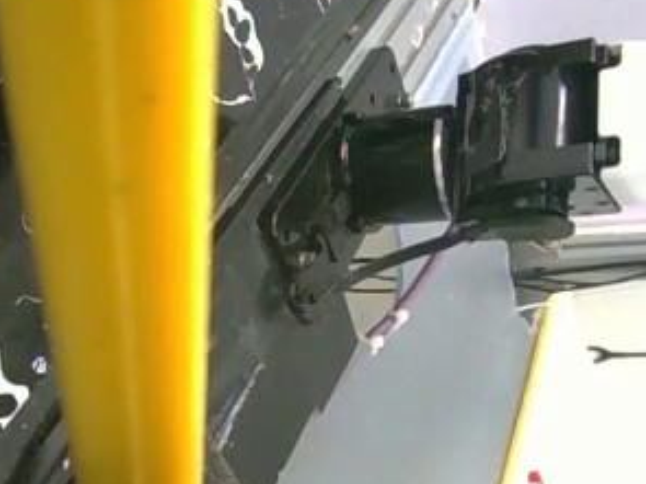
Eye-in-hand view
[request] From the camera, how far is the spot at (371, 307), in cm? Format: JSON
[reply] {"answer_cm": 58}
[request] Would you say the spot at (353, 406) is behind the spot at (605, 112), depth-wise, from the camera's view? Format: JSON
[reply] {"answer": true}
[request] Estimate depth: the spot at (443, 167). (in cm) Format: JSON
[reply] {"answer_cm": 51}
[request] At what distance from the camera does the spot at (263, 461) appear, in cm? Format: JSON
[reply] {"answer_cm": 45}
[request] Estimate how far from the lens the spot at (520, 90) is. (in cm) Format: JSON
[reply] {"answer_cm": 47}
